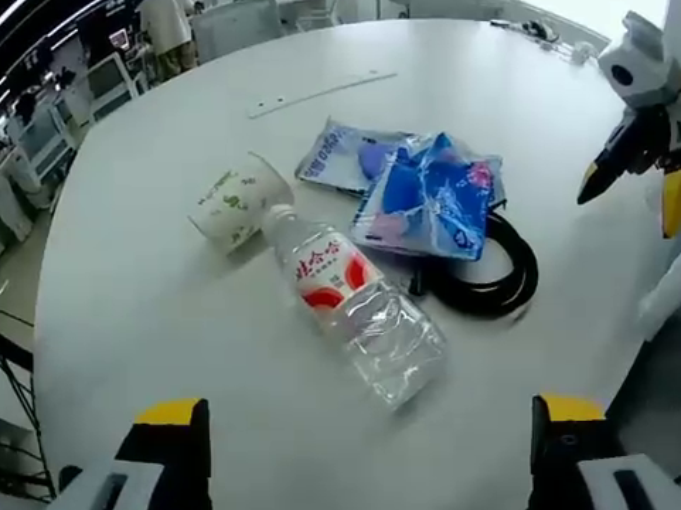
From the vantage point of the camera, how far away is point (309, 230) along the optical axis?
0.722 ft

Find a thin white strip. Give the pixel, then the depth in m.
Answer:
(319,92), 0.468 m

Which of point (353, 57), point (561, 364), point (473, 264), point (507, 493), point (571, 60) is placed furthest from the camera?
point (571, 60)

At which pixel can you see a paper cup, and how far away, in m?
[237, 201], 0.239 m

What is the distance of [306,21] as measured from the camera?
2.148m

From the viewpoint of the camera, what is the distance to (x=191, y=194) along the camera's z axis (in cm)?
33.7

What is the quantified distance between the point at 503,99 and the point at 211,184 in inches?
19.93

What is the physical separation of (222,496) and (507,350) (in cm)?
24.2

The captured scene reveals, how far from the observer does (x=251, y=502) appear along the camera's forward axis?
0.148m

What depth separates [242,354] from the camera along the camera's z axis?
0.215 metres

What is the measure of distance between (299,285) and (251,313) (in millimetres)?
70

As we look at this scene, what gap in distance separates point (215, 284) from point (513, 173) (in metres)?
0.350

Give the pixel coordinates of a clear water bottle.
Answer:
(354, 299)

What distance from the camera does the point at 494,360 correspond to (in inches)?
7.52

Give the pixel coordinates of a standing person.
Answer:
(167, 19)

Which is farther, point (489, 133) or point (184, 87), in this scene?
point (184, 87)

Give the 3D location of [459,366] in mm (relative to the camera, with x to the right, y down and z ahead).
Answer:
(85, 80, 193)

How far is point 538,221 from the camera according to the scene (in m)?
0.264

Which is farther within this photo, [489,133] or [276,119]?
[276,119]

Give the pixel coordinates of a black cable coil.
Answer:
[491, 274]

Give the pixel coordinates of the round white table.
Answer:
(177, 359)

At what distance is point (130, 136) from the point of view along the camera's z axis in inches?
19.90

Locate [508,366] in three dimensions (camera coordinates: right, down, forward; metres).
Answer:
(0.125, 0.083, 0.186)
